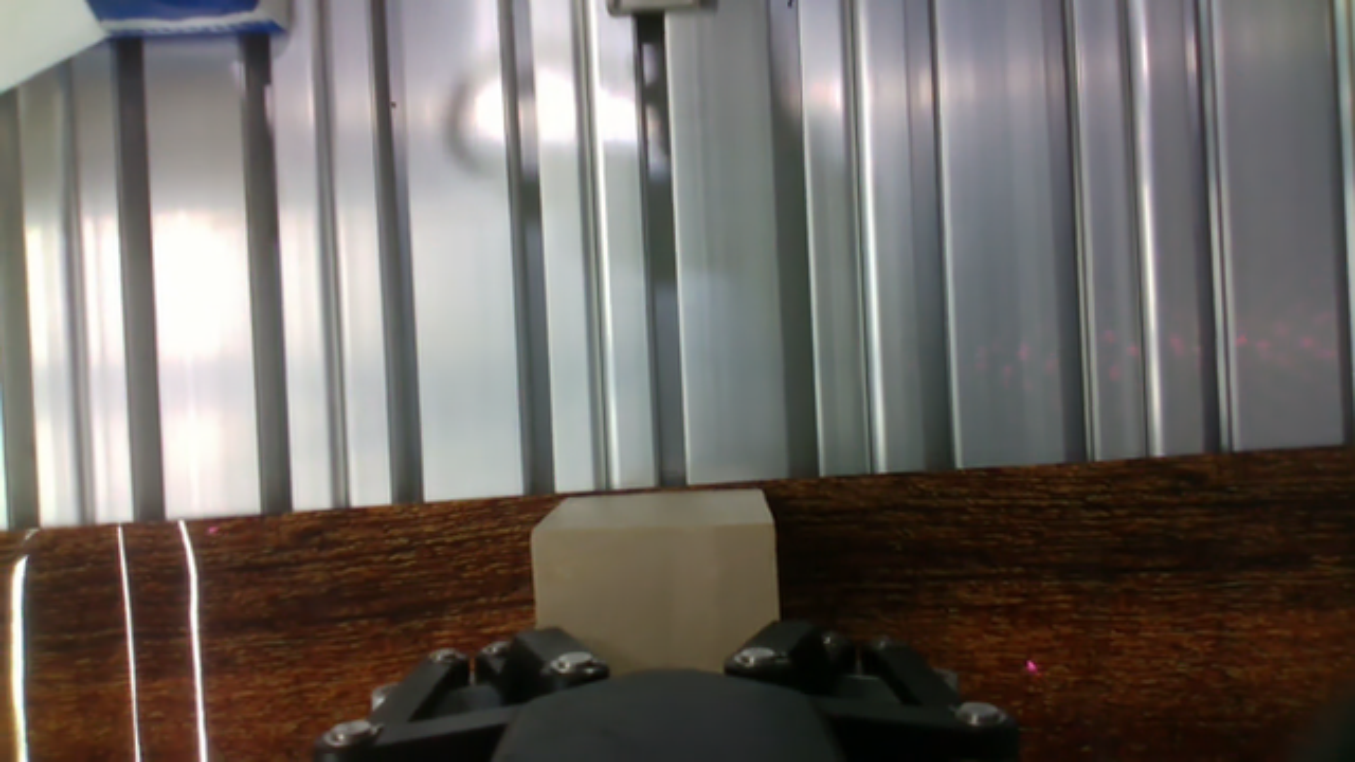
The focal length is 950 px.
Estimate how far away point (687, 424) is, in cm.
28.7
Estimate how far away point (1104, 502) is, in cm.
27.9
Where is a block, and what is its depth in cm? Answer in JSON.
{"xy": [651, 561], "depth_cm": 18.9}
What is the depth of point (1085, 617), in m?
0.279
